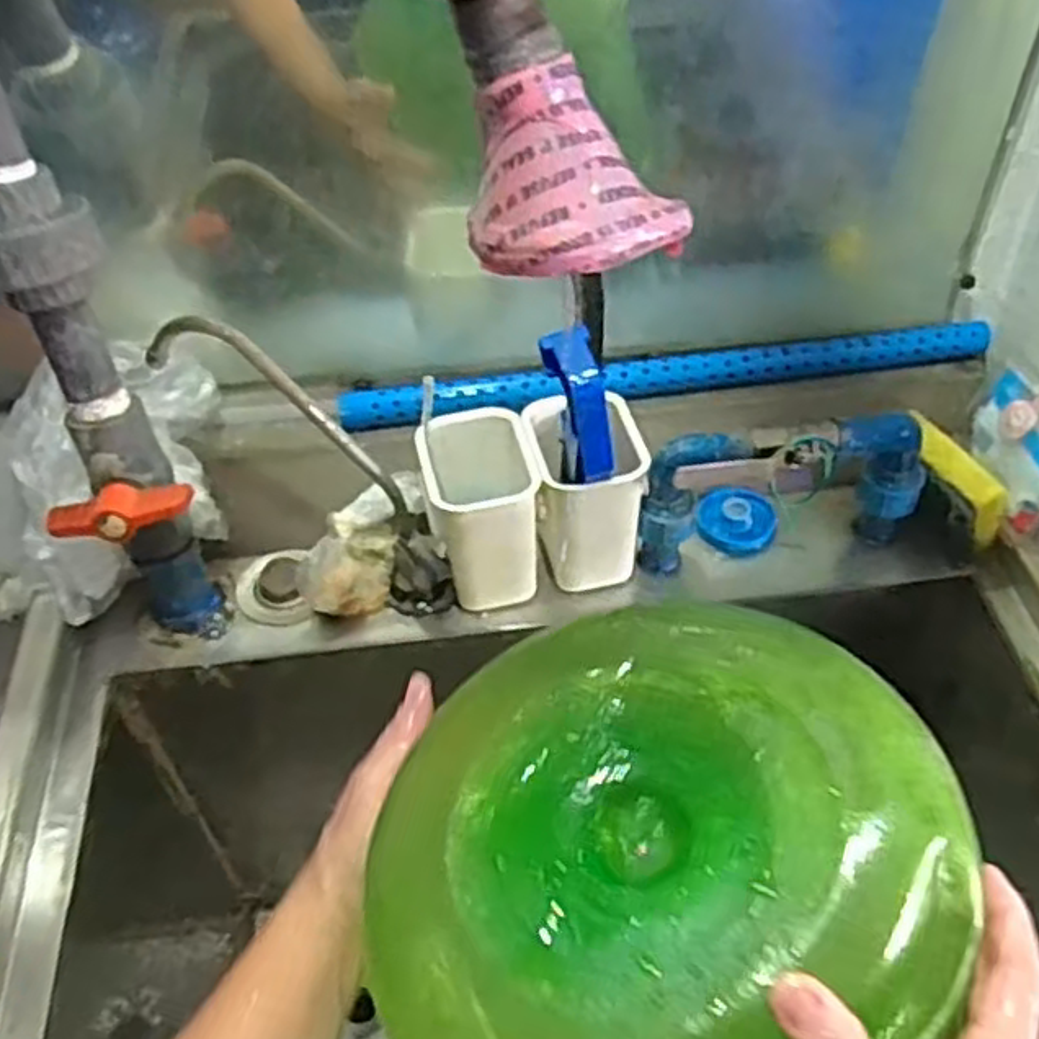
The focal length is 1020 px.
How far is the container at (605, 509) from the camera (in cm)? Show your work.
Endpoints: (559, 395), (587, 595)
Actual size ≈ 13.9 cm
Size in the image = sqrt((587 - 559)^2 + (595 - 395)^2) = 202 px
Depth = focal length * actual size / size in the image = 1020 * 13.9 / 202 = 70.2 cm
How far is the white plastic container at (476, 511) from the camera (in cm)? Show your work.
Endpoints: (467, 412), (504, 610)
Actual size ≈ 13.8 cm
Size in the image = sqrt((504 - 467)^2 + (610 - 412)^2) = 201 px
Depth = focal length * actual size / size in the image = 1020 * 13.8 / 201 = 70.0 cm
